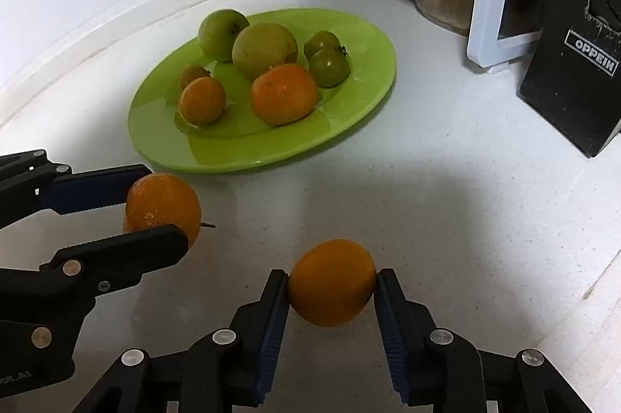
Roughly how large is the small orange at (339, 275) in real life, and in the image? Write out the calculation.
Physical size ≈ 3.6 cm
Endpoints: (299, 316), (366, 250)
Size in pixels = sqrt((366 - 299)^2 + (316 - 250)^2) = 94 px
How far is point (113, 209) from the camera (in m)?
0.179
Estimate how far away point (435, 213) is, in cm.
15.9
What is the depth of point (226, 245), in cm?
15.8
